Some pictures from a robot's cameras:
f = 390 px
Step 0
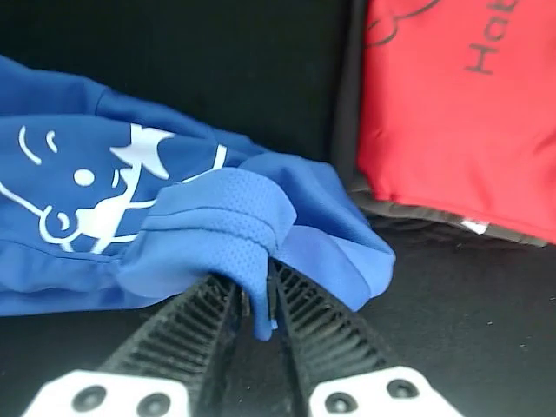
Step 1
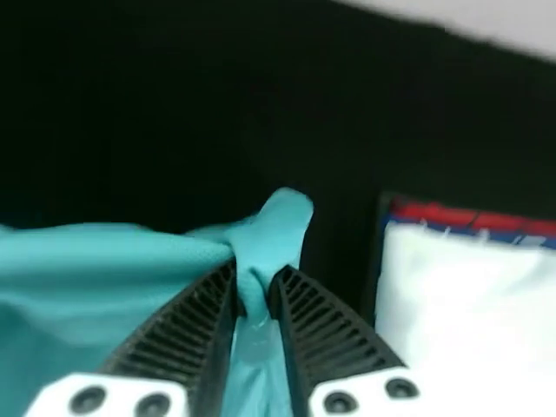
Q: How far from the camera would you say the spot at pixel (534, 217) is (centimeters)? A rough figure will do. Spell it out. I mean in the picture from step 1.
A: Thirty centimetres
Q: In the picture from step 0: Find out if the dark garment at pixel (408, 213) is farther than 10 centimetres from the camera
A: Yes
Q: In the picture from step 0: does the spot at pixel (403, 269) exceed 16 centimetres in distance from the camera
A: Yes
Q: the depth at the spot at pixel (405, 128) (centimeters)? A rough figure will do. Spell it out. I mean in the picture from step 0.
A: Twenty-two centimetres
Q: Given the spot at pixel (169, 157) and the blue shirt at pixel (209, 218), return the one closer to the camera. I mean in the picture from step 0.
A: The blue shirt at pixel (209, 218)
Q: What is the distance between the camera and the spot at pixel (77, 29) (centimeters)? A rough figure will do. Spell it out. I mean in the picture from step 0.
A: Twenty-five centimetres
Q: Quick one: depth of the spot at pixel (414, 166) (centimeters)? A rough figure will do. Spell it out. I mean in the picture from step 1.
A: Thirty centimetres
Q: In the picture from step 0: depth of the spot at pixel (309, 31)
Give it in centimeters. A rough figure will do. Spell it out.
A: Twenty-six centimetres
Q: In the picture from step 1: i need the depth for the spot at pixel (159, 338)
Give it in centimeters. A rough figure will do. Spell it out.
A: Nine centimetres
